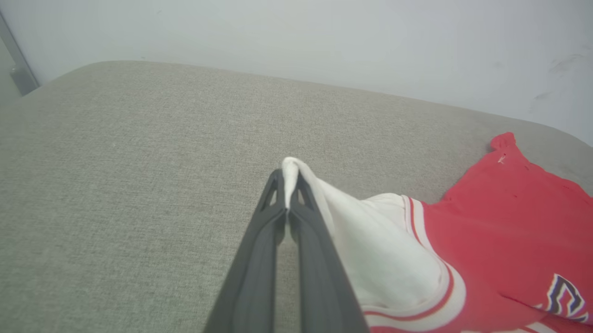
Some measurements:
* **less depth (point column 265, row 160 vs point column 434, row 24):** point column 265, row 160
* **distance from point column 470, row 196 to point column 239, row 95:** 0.318 meters
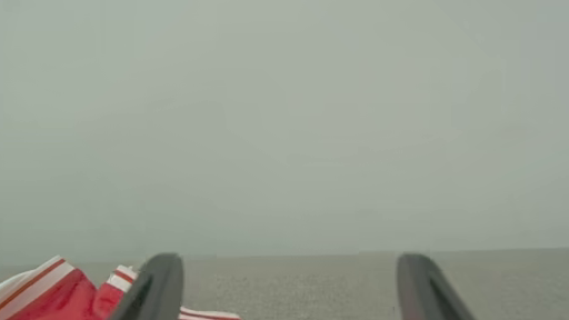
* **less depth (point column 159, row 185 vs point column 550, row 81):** point column 550, row 81
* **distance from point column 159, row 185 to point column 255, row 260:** 0.222 meters
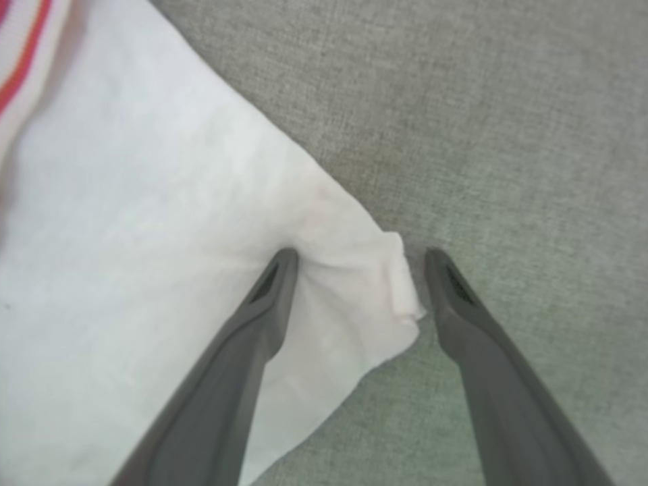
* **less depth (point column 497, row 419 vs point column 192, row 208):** point column 497, row 419
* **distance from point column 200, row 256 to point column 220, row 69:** 0.061 meters
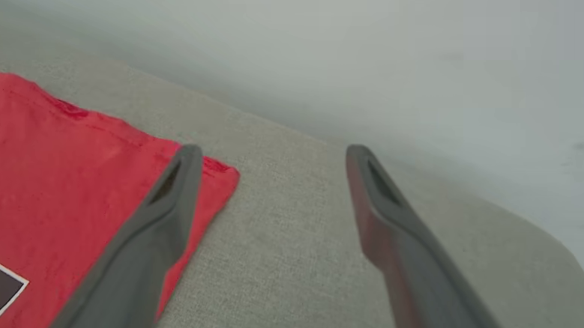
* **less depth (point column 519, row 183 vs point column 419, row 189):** point column 419, row 189
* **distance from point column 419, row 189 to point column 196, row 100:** 0.256 meters
